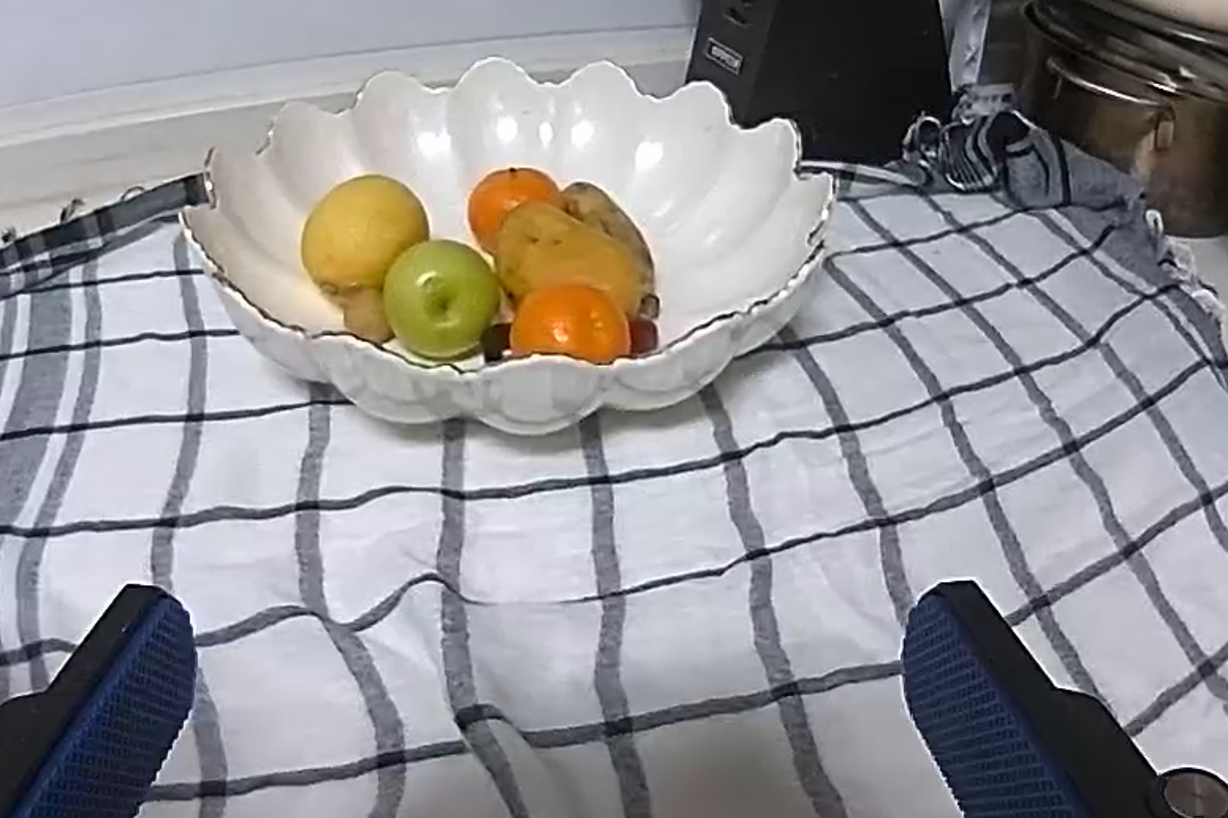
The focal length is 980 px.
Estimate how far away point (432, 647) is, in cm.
28.8
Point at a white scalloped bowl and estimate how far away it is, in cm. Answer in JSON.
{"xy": [692, 179], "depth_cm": 50.0}
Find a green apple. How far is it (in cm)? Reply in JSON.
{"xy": [439, 291], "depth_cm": 39.1}
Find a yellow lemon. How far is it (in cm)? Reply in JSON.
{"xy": [361, 227], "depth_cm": 41.9}
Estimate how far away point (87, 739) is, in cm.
8.0
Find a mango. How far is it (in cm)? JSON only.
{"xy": [572, 244], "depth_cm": 41.6}
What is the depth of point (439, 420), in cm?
36.2
